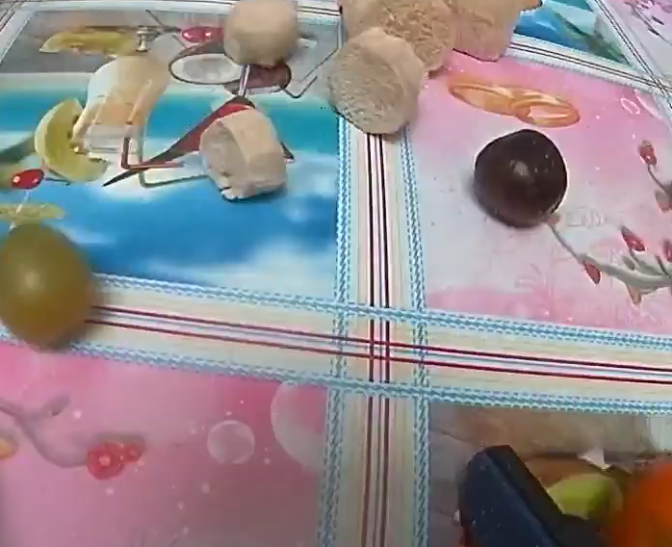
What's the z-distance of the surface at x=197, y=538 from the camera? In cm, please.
roughly 10.1 cm

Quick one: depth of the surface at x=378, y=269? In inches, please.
roughly 5.8 in

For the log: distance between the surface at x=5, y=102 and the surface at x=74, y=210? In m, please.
roughly 0.060 m

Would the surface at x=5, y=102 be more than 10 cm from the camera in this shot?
yes

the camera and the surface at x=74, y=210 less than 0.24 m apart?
yes

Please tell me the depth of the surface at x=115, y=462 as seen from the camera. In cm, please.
roughly 10.7 cm

